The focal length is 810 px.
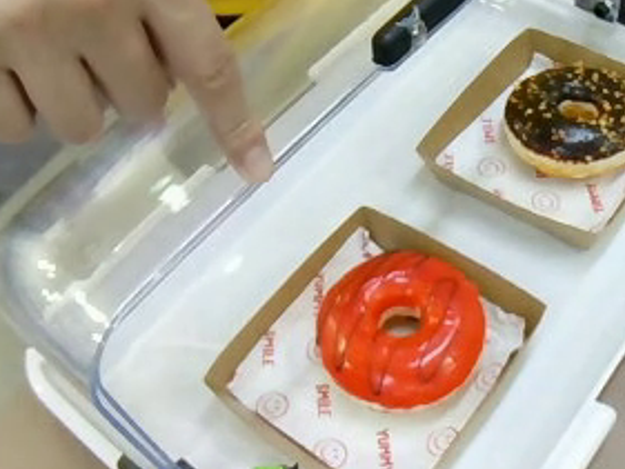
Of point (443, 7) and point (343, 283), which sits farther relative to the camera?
point (343, 283)

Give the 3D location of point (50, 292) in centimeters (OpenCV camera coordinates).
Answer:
(-10.2, 2.2, 30.1)

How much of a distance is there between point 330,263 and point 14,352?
136.1cm

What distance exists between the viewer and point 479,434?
41.3cm

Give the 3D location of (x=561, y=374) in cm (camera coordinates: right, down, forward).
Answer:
(13.5, 7.8, 42.3)

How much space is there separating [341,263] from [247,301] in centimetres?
6.4

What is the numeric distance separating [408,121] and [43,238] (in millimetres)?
307

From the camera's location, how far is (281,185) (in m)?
0.540

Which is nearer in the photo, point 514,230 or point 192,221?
point 192,221

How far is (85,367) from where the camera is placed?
0.285 metres

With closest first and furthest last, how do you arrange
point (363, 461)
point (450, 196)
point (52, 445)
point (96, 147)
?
point (96, 147)
point (363, 461)
point (52, 445)
point (450, 196)

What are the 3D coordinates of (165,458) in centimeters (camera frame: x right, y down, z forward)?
(-6.8, 9.9, 34.8)

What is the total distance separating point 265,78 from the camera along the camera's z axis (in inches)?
12.63

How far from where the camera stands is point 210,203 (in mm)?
291

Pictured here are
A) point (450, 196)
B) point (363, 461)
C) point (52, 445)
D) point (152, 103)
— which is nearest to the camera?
point (152, 103)

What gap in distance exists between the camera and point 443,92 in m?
0.565

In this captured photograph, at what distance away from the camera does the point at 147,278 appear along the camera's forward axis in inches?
11.18

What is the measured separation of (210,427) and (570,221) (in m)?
0.250

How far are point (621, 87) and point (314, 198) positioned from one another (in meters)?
0.220

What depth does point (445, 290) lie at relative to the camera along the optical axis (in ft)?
1.394

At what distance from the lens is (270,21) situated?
35.6 cm

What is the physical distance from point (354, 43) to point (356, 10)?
0.026 meters

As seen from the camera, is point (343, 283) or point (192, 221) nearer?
point (192, 221)
